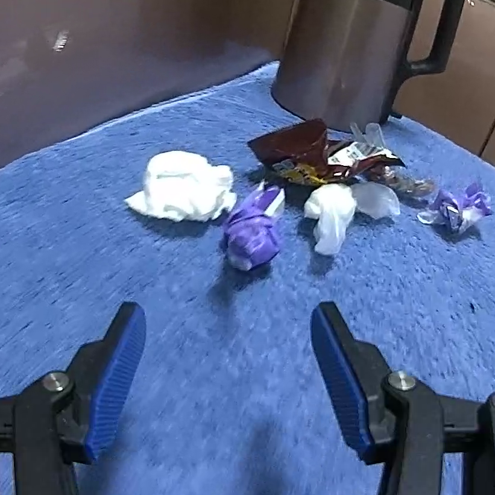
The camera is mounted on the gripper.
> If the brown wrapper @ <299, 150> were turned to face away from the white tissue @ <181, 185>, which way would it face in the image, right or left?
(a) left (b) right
b
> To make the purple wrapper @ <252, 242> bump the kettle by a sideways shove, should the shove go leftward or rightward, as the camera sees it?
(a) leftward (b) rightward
b
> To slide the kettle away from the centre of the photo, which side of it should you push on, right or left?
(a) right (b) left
b
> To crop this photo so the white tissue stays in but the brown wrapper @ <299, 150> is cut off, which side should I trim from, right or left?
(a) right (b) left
a
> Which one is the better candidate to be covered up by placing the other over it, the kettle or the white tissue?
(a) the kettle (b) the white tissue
b
